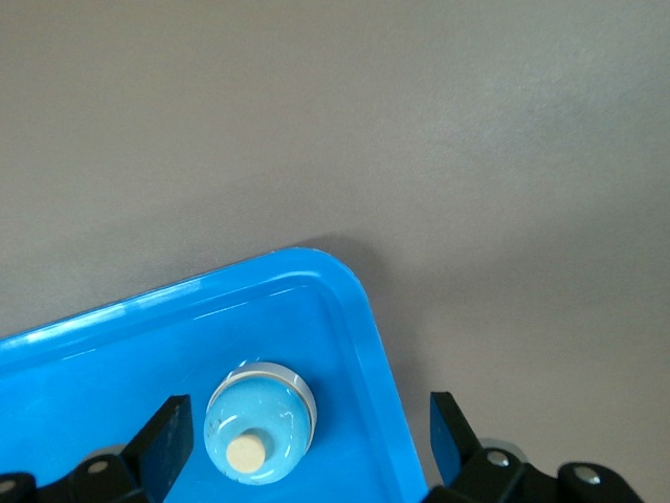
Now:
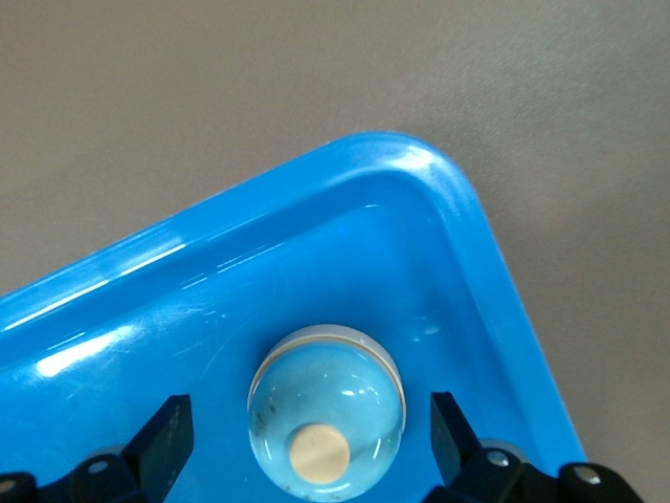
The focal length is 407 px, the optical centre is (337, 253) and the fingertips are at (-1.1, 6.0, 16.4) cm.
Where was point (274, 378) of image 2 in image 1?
[225, 399]
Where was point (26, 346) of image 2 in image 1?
[55, 354]
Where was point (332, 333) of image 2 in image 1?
[268, 371]
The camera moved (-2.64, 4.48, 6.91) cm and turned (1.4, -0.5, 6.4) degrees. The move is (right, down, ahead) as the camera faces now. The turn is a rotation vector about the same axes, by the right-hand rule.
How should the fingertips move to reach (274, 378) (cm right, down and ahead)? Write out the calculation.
Match in image 1: (225, 399)
Lens distortion: small
With the camera's turn undone = (225, 399) rotated by (-1.4, 0.5, -6.4) degrees = (245, 421)
Parallax in y = 421 − 378 = 43 px
Pixels from centre = 421 − 253 = 168 px
Depth = (focal length × move down − pixels from centre × move ahead) ÷ parallax = (407 × 4.48 − 168 × 6.91) ÷ 43 = (1823.36 − 1160.88) ÷ 43 = 662.48 ÷ 43 = 15.4 cm
Right of the camera = (x − centre x) × depth ÷ focal length = (274 − 337) × 15.4 ÷ 407 = -2.4 cm
Down from the camera = (y − centre y) × depth ÷ focal length = (378 − 253) × 15.4 ÷ 407 = 4.7 cm
From the fingertips = (right, down, depth) − fingertips = (-2.4, 4.7, 15.4) − (-1.1, 6.0, 16.4) = (-1.3, -1.3, -1.0) cm
If I closed now, would that point be between the fingertips? maybe
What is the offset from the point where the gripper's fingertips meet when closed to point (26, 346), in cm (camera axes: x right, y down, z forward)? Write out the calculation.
Match in image 1: (55, 354)
Lens distortion: small
With the camera's turn undone = (55, 354) rotated by (-1.4, 0.5, -6.4) degrees = (72, 395)
Parallax in y = 395 − 346 = 49 px
Pixels from centre = 395 − 253 = 142 px
Depth = (focal length × move down − pixels from centre × move ahead) ÷ parallax = (407 × 4.48 − 142 × 6.91) ÷ 49 = (1823.36 − 981.22) ÷ 49 = 842.14 ÷ 49 = 17.2 cm
Right of the camera ≈ -13.4 cm
Down from the camera ≈ 4.0 cm
From the fingertips = (right, down, depth) − fingertips = (-13.4, 4.0, 17.2) − (-1.1, 6.0, 16.4) = (-12.3, -2.0, 0.8) cm
If I closed now, would that point be between the fingertips? no
